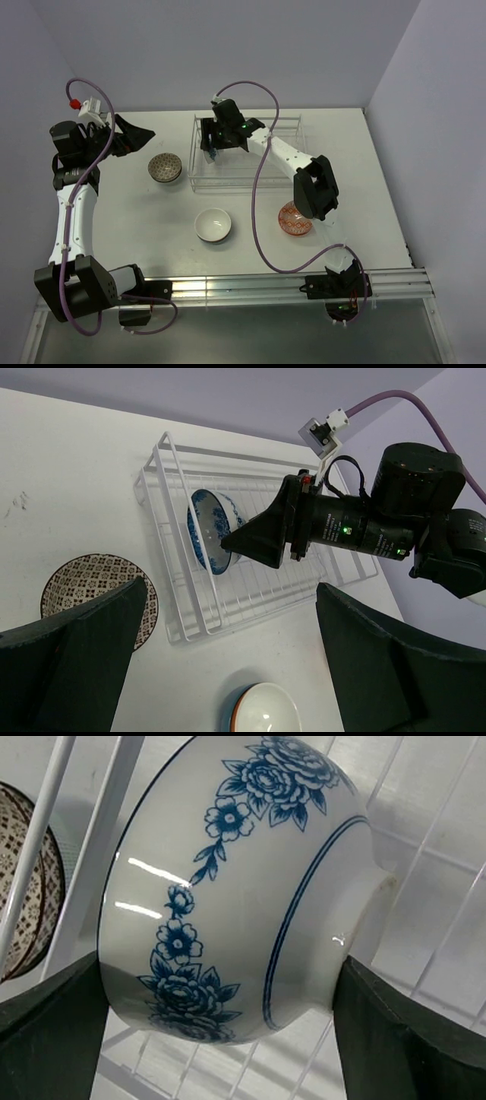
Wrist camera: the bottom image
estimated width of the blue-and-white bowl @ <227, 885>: 6.7 centimetres
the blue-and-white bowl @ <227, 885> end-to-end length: 9.4 centimetres
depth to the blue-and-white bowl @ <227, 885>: 11.7 centimetres
